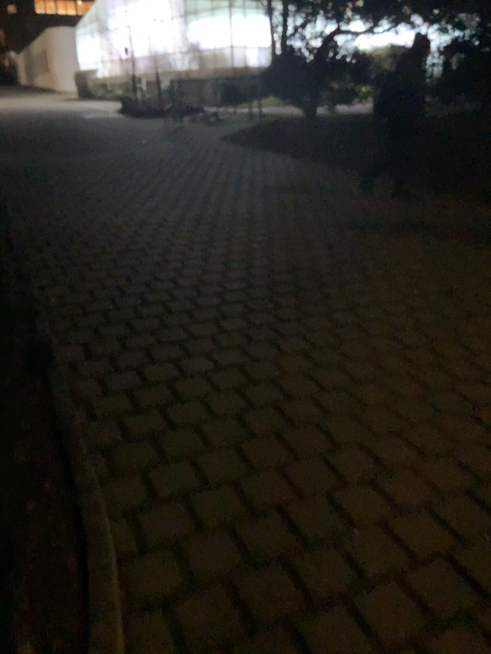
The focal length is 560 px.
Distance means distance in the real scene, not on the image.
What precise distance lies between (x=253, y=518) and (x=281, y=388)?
0.89m

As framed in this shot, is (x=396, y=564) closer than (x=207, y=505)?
Yes

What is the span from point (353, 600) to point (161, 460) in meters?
0.91

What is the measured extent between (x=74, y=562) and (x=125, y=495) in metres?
0.35

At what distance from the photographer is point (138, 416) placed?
2.51 metres

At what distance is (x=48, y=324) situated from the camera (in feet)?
11.0

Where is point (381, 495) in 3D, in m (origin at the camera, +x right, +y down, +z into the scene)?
(0.51, 0.66, 2.08)

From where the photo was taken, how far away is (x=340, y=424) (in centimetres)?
250

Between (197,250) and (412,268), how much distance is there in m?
1.79

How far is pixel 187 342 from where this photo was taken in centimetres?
319

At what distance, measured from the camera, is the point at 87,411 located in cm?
251

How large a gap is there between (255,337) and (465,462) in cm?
139

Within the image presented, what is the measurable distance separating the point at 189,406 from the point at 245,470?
0.52m

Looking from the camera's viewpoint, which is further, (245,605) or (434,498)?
(434,498)

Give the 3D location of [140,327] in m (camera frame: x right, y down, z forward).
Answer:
(-0.63, 0.04, 3.36)

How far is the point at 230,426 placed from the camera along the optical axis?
2.46 m

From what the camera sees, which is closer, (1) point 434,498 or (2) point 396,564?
(2) point 396,564

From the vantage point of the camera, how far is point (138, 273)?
422cm

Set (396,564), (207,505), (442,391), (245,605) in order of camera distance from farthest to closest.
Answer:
(442,391)
(207,505)
(396,564)
(245,605)

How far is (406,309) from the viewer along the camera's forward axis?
3.69 m

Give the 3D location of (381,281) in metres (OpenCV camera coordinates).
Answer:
(1.02, -0.29, 4.16)

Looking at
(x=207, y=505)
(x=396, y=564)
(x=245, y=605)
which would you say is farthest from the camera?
(x=207, y=505)

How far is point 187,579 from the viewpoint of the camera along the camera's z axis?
1.72 meters
